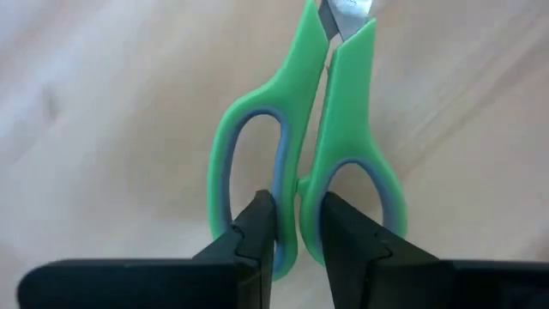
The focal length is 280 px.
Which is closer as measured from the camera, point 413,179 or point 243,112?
point 243,112

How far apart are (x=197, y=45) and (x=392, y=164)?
107 millimetres

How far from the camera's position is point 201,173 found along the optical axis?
0.431ft

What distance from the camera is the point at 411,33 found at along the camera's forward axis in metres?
0.130

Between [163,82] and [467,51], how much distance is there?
0.474 feet

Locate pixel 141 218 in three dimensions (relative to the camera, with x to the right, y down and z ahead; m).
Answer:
(-0.065, 0.029, 0.132)

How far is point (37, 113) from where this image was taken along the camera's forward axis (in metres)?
0.128

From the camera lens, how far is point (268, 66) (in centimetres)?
12.9

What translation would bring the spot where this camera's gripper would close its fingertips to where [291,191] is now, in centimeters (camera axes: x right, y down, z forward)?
(-0.5, -0.7, -1.2)

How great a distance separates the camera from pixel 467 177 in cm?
13.4

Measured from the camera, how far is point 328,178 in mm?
95

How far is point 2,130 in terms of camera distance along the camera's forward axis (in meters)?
0.128

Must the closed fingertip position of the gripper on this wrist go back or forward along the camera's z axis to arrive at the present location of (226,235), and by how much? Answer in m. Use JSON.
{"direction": "back", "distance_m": 0.041}

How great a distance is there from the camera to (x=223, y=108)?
0.130m

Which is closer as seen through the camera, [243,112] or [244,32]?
[243,112]

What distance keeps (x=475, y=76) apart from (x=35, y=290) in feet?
0.551

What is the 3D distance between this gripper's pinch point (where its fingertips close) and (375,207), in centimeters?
4.5

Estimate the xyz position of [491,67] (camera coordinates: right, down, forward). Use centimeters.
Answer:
(10.3, -4.3, 13.2)

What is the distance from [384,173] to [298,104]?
41mm

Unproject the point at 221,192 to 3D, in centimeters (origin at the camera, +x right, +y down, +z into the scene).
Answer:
(-2.0, 1.3, 9.9)

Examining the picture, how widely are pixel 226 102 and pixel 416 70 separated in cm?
9.1

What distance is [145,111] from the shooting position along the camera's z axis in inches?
5.07

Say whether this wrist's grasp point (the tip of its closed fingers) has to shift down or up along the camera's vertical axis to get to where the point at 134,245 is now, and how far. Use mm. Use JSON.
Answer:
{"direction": "down", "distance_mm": 23}

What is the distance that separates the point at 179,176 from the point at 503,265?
0.122m
